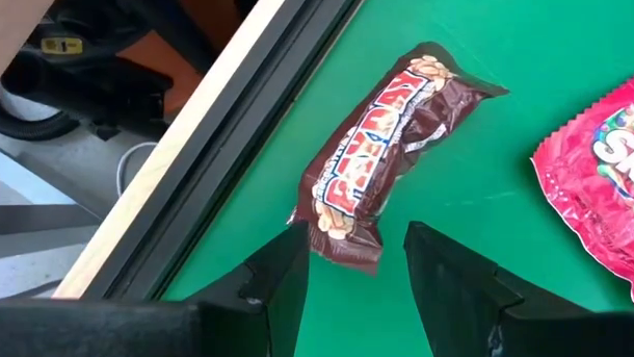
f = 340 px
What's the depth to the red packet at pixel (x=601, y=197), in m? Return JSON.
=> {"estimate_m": 0.130}
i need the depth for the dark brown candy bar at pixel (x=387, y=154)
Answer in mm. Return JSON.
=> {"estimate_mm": 111}
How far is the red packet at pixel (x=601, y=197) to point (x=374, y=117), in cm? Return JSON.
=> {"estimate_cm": 9.7}
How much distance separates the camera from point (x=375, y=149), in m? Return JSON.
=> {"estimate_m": 0.113}
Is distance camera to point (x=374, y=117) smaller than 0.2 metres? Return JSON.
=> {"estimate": true}
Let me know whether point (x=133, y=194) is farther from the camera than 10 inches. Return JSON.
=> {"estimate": false}
